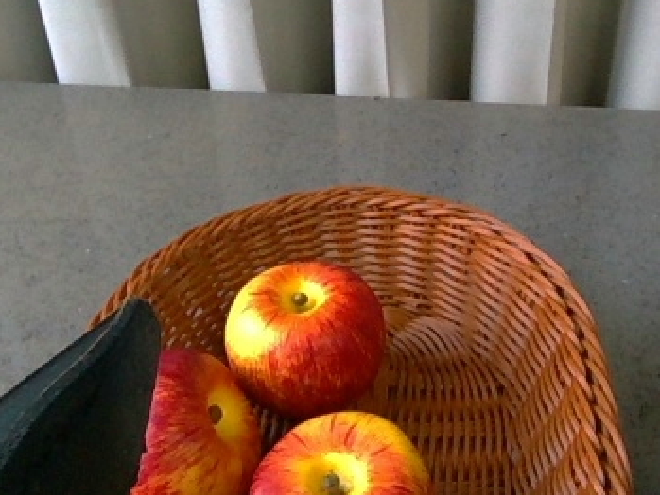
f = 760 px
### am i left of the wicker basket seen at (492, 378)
yes

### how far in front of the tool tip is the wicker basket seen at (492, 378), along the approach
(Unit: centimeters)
Roughly 20.3 centimeters ahead of the tips.

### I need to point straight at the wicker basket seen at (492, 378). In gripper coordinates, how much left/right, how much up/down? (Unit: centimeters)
It's 4.5 centimeters right and 21.8 centimeters down in the gripper's frame.

